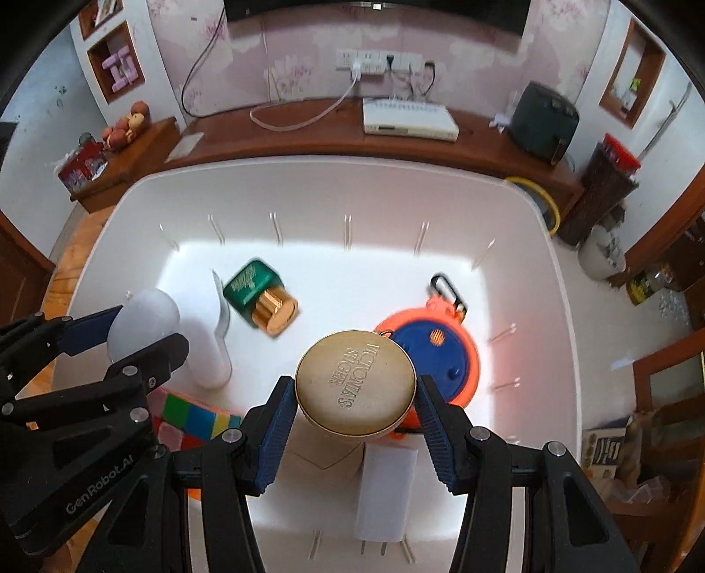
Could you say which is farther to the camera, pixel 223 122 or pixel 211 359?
pixel 223 122

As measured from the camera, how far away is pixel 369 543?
13.6 centimetres

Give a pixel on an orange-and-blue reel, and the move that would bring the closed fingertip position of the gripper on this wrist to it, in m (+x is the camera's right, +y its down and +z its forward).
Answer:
(445,353), offset (0.051, -0.012, 0.024)

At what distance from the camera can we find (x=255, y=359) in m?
0.184

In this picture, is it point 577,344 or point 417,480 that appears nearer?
point 417,480

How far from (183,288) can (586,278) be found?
4.920 ft

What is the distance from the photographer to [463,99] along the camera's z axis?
81.6cm

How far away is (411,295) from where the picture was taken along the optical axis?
0.207 metres

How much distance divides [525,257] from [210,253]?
0.253 metres

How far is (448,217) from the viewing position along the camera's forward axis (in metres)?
0.181

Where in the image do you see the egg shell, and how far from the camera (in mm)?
(143, 318), 104 mm

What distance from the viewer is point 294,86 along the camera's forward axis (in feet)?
2.655

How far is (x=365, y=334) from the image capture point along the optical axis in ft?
0.405

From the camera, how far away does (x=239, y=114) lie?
84.9cm

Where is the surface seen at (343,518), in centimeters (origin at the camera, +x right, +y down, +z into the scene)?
(-0.9, 13.6, 14.3)

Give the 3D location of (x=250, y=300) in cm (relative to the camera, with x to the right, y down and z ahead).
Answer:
(-6.8, -0.7, 16.4)

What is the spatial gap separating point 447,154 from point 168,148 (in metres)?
1.086

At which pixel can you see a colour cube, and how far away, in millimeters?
[194, 419], 116 millimeters

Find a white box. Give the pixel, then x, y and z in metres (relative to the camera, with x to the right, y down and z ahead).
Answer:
(386, 494), at (0.014, 0.091, 0.114)

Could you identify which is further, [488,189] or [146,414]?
[488,189]

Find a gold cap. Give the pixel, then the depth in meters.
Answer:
(276, 312), 0.168 meters

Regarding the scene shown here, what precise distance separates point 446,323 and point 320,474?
117 mm

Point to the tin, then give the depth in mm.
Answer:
(355,388), 108 mm
